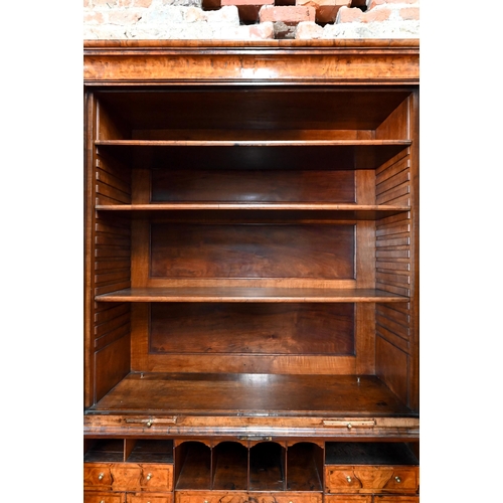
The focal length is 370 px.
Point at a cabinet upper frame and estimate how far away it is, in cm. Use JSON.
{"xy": [253, 60], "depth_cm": 112.9}
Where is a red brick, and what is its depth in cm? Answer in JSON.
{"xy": [287, 14], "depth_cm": 138.7}
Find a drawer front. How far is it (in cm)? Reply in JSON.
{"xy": [371, 479], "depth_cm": 113.1}
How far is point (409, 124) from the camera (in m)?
1.186
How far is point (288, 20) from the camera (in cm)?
139.3
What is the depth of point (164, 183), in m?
1.494
